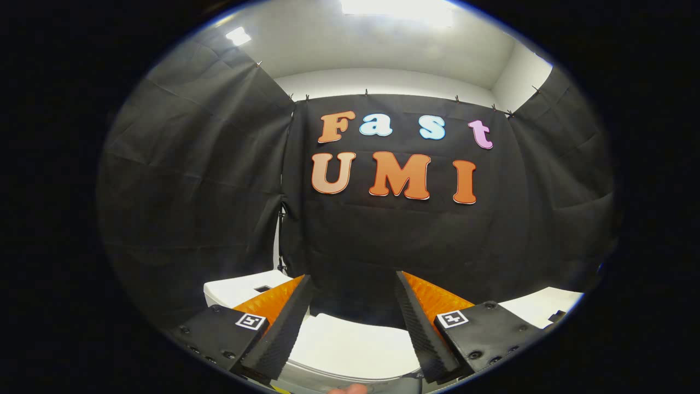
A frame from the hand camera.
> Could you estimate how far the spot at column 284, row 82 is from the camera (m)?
1.84
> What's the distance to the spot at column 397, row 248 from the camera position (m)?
1.10
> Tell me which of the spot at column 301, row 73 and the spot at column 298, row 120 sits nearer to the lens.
spot at column 298, row 120
